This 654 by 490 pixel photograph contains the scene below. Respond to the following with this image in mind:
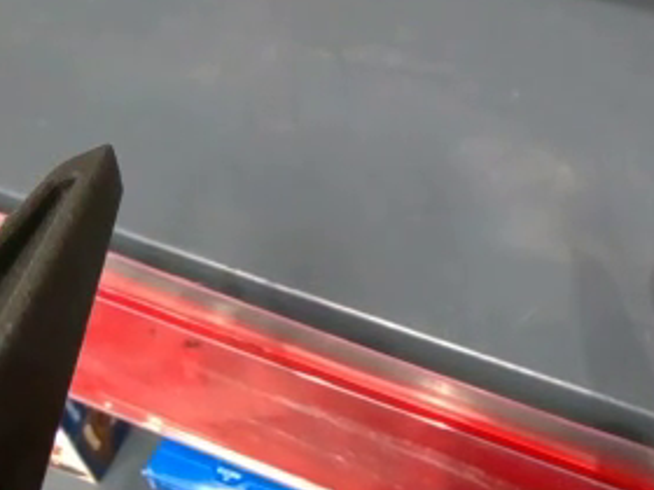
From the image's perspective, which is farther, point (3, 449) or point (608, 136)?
point (608, 136)

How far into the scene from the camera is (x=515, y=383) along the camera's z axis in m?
0.159

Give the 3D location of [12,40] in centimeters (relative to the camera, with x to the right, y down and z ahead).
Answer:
(-9.1, -5.9, 22.2)

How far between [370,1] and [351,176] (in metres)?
0.067

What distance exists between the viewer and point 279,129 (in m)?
0.197

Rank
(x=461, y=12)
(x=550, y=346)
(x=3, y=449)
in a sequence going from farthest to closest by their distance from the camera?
(x=461, y=12)
(x=550, y=346)
(x=3, y=449)

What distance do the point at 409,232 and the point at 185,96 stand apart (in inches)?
2.90

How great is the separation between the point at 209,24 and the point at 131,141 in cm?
4.8

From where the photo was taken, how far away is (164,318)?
0.558 feet

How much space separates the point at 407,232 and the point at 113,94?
90mm

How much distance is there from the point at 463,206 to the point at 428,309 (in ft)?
0.095

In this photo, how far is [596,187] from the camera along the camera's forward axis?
0.593 feet

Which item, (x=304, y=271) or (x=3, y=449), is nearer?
(x=3, y=449)

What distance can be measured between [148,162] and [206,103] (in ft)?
0.077

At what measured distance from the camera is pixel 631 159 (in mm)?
186

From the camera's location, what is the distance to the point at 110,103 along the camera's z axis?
20.5cm

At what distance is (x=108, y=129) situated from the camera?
0.200m

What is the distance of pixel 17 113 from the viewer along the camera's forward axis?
20.6cm

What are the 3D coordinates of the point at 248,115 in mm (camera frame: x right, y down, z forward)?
(-20, -34, 201)

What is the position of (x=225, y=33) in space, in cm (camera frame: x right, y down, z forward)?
(-2.9, -6.1, 21.9)

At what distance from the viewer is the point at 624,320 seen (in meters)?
0.161

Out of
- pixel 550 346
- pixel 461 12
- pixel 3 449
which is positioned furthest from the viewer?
pixel 461 12
